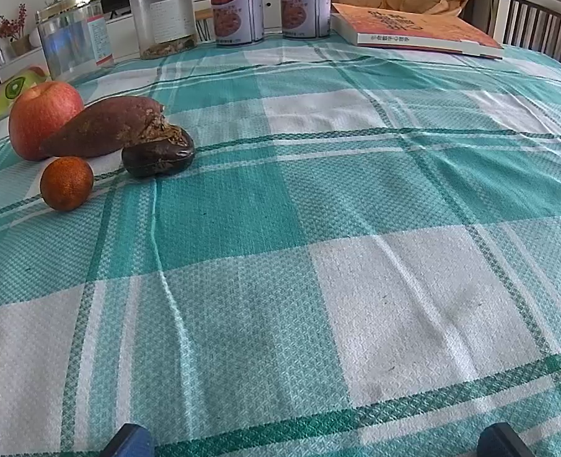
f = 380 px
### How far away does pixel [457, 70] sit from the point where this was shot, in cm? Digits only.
36.0

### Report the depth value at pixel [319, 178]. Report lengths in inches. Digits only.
7.9

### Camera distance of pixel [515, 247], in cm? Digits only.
15.6

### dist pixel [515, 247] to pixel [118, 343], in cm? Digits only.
17.7

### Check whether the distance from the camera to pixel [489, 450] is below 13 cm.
yes

